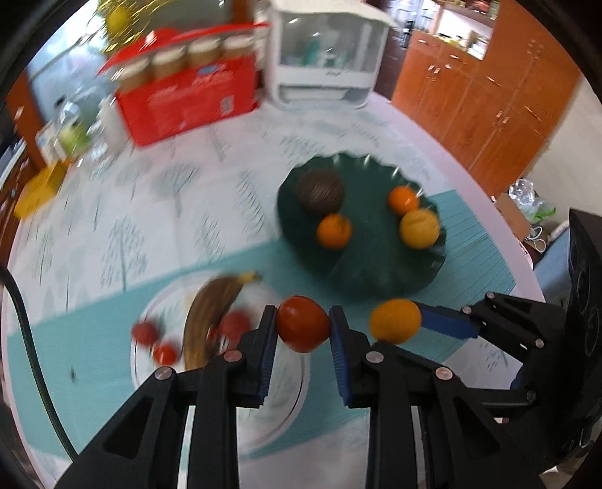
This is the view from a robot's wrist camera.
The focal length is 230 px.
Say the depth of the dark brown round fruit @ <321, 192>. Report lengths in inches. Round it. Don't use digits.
Ten inches.
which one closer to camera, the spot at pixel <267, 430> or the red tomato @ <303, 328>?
The red tomato @ <303, 328>.
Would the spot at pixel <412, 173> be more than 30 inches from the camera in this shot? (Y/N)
N.
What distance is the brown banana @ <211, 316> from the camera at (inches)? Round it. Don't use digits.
Eight inches.
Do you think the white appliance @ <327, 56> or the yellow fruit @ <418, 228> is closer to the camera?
The yellow fruit.
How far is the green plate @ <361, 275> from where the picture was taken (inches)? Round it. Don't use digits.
Ten inches.
